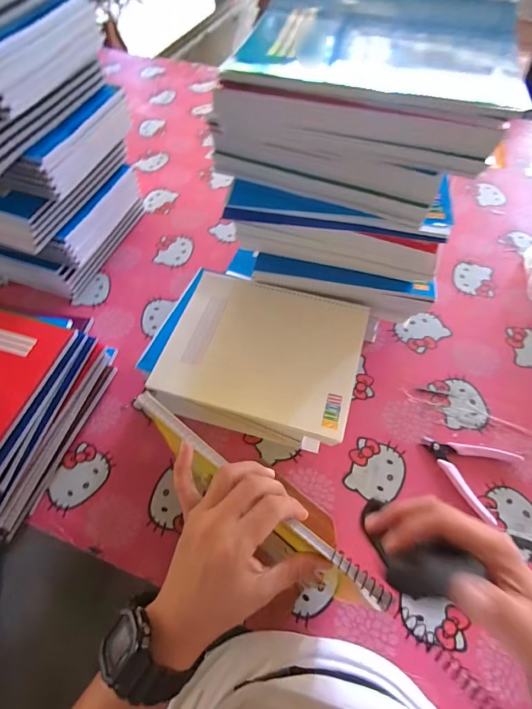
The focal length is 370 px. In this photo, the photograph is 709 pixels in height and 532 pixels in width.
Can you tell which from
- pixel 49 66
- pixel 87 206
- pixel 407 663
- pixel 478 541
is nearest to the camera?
pixel 478 541

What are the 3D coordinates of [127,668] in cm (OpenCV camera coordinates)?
(-8.8, 19.9, 23.4)

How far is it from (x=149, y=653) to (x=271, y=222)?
43.5cm

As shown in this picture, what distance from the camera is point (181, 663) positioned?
0.243m

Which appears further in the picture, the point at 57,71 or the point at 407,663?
the point at 57,71

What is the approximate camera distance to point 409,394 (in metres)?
0.544

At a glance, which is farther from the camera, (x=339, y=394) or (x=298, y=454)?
(x=298, y=454)

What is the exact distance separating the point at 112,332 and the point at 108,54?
103.8cm

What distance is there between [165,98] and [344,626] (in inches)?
47.81

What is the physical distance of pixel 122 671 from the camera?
0.234 meters

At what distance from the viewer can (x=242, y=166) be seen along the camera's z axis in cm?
42.8

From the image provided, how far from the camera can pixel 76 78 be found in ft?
1.633

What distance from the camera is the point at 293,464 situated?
1.625 feet

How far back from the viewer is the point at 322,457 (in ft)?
1.645

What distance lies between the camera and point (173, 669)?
0.243m

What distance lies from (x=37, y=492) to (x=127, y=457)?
0.376 feet

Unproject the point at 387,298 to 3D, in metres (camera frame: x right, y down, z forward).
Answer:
(0.175, -0.081, 0.530)

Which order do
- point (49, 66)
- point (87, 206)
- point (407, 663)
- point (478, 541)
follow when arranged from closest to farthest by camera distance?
point (478, 541) → point (407, 663) → point (49, 66) → point (87, 206)

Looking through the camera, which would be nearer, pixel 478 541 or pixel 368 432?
pixel 478 541

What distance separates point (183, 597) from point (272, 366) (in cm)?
29.3

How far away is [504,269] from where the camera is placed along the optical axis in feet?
2.185

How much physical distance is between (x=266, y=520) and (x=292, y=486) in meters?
0.237

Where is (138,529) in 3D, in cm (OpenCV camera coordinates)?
(-15.9, 21.8, 45.9)
